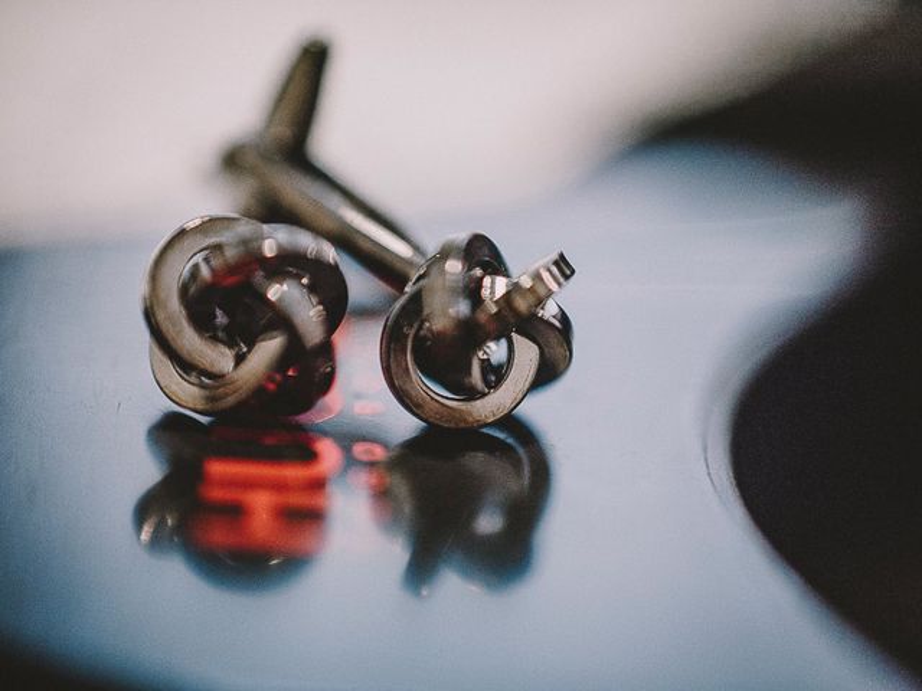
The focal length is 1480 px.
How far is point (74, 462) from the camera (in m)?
0.10
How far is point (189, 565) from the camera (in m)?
0.09
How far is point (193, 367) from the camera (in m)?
0.10
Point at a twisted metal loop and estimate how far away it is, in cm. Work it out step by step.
Position in the image: (242, 315)
Opposite edges: (153, 256), (332, 373)
Size in pixels = √((332 - 153)² + (373 - 256)²) = 214 px
True size ≈ 1.4 cm
Distance = focal length × true size / size in pixels = 1480 × 1.4 / 214 = 9.7 cm
